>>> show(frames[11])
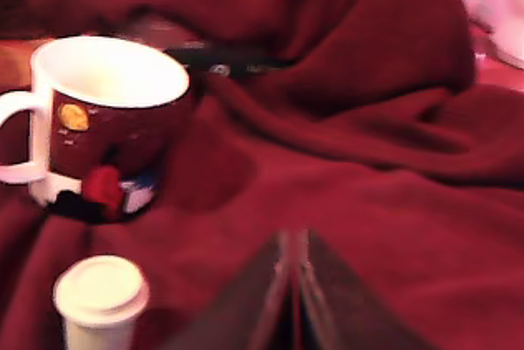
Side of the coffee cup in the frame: left.
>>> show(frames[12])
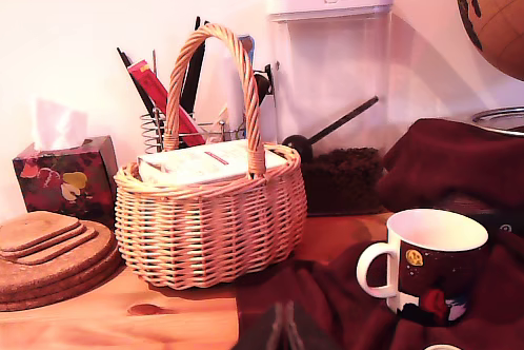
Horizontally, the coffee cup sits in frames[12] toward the right.
